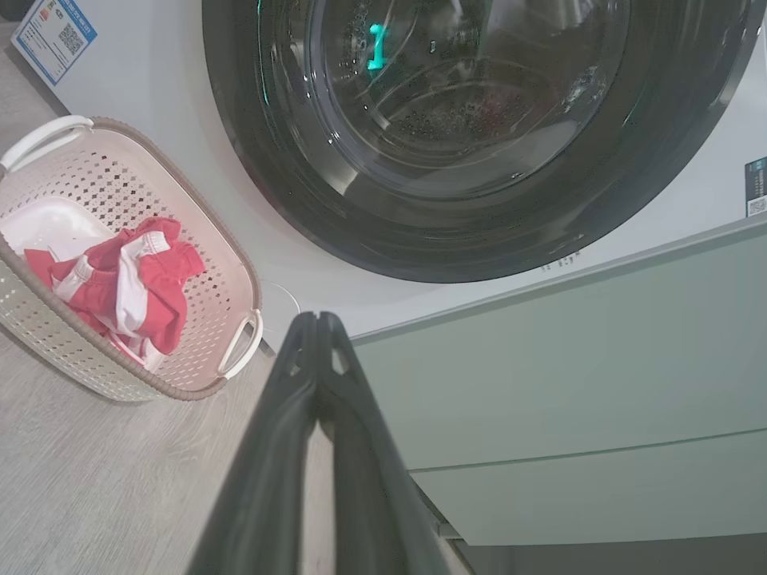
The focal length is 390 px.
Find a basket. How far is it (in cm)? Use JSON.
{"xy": [85, 160], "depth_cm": 44.5}
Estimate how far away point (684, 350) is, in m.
0.56
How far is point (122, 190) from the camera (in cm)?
50.7
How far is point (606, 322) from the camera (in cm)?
55.7
